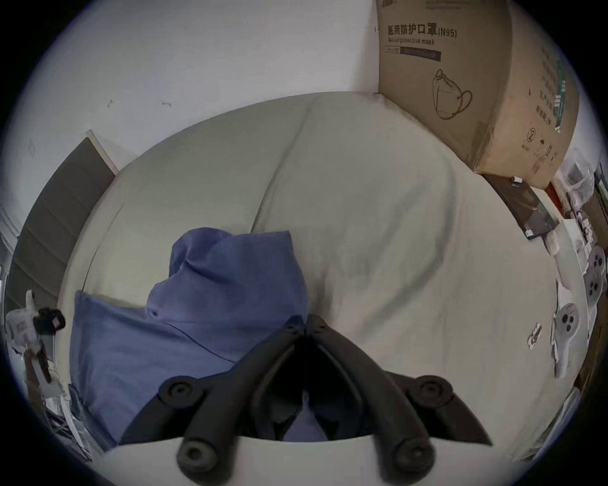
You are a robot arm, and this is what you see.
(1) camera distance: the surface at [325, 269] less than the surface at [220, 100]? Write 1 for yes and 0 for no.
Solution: 1
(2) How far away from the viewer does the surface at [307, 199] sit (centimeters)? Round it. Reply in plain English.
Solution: The range from the camera to the surface at [307, 199] is 22 cm.
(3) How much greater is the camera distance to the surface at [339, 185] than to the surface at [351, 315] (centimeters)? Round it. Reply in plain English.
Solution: With the surface at [351, 315] set to zero depth, the surface at [339, 185] sits at 8 cm.
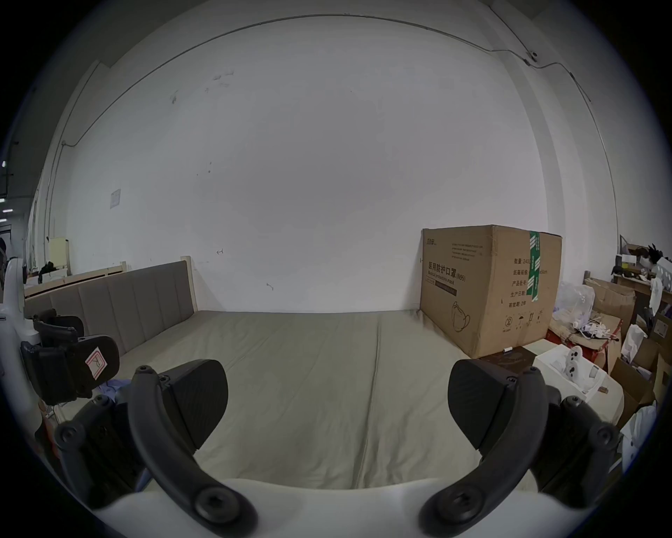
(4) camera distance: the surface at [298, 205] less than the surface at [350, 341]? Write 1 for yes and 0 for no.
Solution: 0
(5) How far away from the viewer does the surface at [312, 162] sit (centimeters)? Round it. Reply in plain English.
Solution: The range from the camera to the surface at [312, 162] is 104 cm.
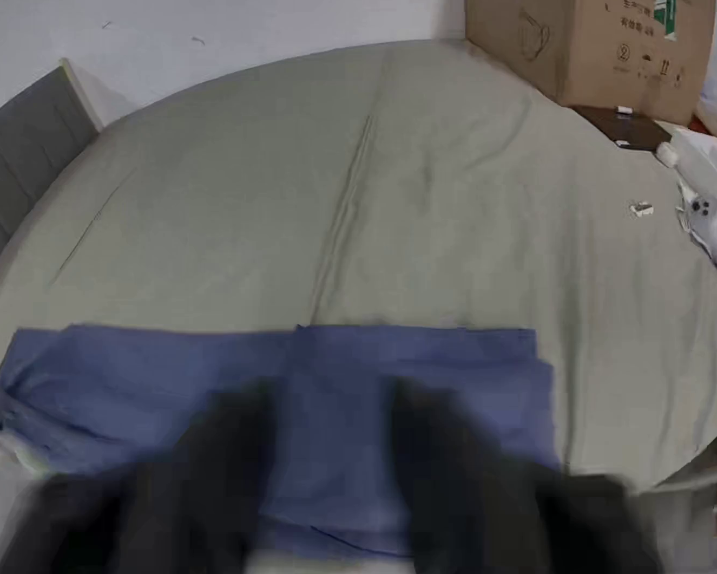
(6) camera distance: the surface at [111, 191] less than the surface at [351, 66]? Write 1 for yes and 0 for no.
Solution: 1
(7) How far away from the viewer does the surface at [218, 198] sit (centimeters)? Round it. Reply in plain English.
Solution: The range from the camera to the surface at [218, 198] is 39 cm.
